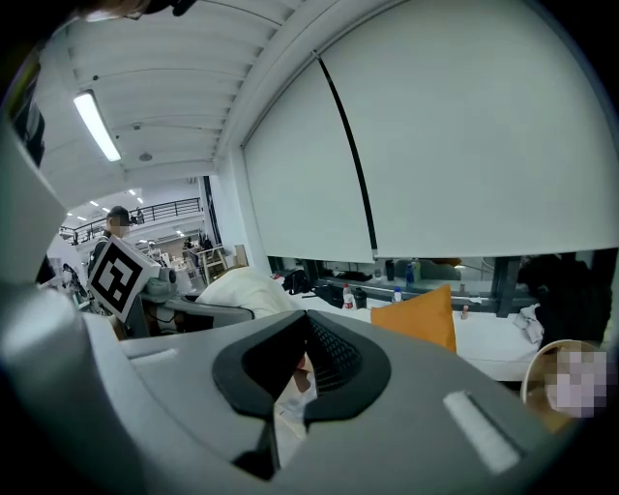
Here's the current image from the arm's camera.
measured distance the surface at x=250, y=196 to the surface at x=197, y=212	5.4 m
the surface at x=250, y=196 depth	2.1 m
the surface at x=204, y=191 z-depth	5.4 m
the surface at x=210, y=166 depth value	2.5 m
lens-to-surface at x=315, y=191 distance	1.2 m
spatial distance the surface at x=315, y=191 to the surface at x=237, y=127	1.6 m
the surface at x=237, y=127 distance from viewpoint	1.5 m
